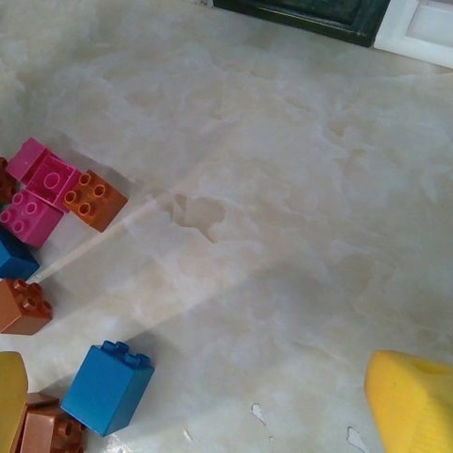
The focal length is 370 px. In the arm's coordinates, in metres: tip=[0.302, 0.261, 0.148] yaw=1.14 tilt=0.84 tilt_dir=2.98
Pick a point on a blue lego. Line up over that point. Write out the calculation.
Blue lego: pixel (107, 389)
Spot straight below the gripper: (260, 368)
Error right in the image ~ -0.082 m
Error up in the image ~ -0.011 m
Image right, in the arm's axes = (cos(yaw), sin(yaw)) = (cos(1.14), sin(1.14)) = (0.418, 0.909)
Image up, in the arm's axes = (-sin(yaw), cos(yaw)) = (-0.909, 0.418)
Move = error right * image right + error up * image up = -0.082 * (0.418, 0.909) + (-0.011) * (-0.909, 0.418) = (-0.024, -0.079) m
New position = tip + move = (0.302, 0.261) + (-0.024, -0.079) = (0.278, 0.182) m
Distance to move = sqrt((-0.024)**2 + (-0.079)**2) = 0.083 m
Already lined up (within 0.02 m)? 0.083 >= 0.02, so no
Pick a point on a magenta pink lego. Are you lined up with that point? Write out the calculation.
Magenta pink lego: pixel (29, 217)
Spot straight below the gripper: (260, 368)
Error right in the image ~ -0.159 m
Error up in the image ~ 0.103 m
Image right, in the arm's axes = (cos(yaw), sin(yaw)) = (cos(1.14), sin(1.14)) = (0.418, 0.909)
Image up, in the arm's axes = (-sin(yaw), cos(yaw)) = (-0.909, 0.418)
Move = error right * image right + error up * image up = -0.159 * (0.418, 0.909) + 0.103 * (-0.909, 0.418) = (-0.160, -0.101) m
New position = tip + move = (0.302, 0.261) + (-0.160, -0.101) = (0.142, 0.160) m
Distance to move = sqrt((-0.160)**2 + (-0.101)**2) = 0.189 m
Lined up (within 0.02 m)? 0.189 >= 0.02, so no
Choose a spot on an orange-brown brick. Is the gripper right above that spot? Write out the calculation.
Orange-brown brick: pixel (19, 309)
Spot straight below the gripper: (260, 368)
Error right in the image ~ -0.147 m
Error up in the image ~ 0.036 m
Image right, in the arm's axes = (cos(yaw), sin(yaw)) = (cos(1.14), sin(1.14)) = (0.418, 0.909)
Image up, in the arm's axes = (-sin(yaw), cos(yaw)) = (-0.909, 0.418)
Move = error right * image right + error up * image up = -0.147 * (0.418, 0.909) + 0.036 * (-0.909, 0.418) = (-0.094, -0.119) m
New position = tip + move = (0.302, 0.261) + (-0.094, -0.119) = (0.208, 0.142) m
Distance to move = sqrt((-0.094)**2 + (-0.119)**2) = 0.152 m
Lined up (within 0.02 m)? 0.152 >= 0.02, so no
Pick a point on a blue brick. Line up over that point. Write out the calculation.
Blue brick: pixel (7, 259)
Spot straight below the gripper: (260, 368)
Error right in the image ~ -0.162 m
Error up in the image ~ 0.069 m
Image right, in the arm's axes = (cos(yaw), sin(yaw)) = (cos(1.14), sin(1.14)) = (0.418, 0.909)
Image up, in the arm's axes = (-sin(yaw), cos(yaw)) = (-0.909, 0.418)
Move = error right * image right + error up * image up = -0.162 * (0.418, 0.909) + 0.069 * (-0.909, 0.418) = (-0.130, -0.118) m
New position = tip + move = (0.302, 0.261) + (-0.130, -0.118) = (0.172, 0.143) m
Distance to move = sqrt((-0.130)**2 + (-0.118)**2) = 0.176 m
Already lined up (within 0.02 m)? 0.176 >= 0.02, so no
